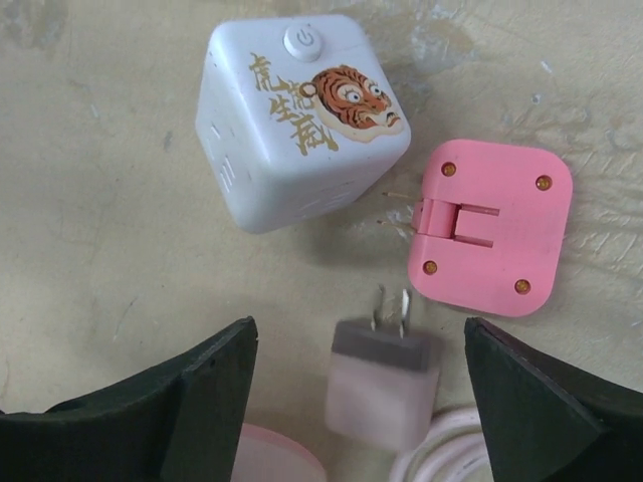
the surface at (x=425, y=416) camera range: 0.170 m.
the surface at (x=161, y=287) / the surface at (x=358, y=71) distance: 0.157 m.
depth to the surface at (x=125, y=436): 0.071 m.
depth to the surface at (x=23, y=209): 0.278 m.
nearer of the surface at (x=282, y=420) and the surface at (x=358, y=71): The surface at (x=358, y=71).
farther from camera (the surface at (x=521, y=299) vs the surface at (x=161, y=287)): The surface at (x=161, y=287).
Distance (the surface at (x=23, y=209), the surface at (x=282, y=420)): 0.201 m.
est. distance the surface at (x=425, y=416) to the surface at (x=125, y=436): 0.129 m.
